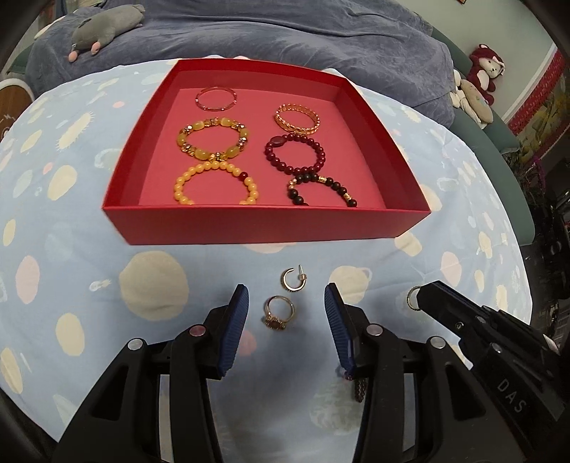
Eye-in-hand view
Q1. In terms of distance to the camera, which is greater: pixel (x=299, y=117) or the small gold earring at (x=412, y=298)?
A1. pixel (x=299, y=117)

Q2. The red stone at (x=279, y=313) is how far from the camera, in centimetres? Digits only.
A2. 14.1

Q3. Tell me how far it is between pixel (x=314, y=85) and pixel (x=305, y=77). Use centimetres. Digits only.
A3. 2.0

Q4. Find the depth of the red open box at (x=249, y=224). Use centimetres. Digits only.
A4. 13.1

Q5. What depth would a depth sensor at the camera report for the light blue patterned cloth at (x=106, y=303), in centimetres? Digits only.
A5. 10.9

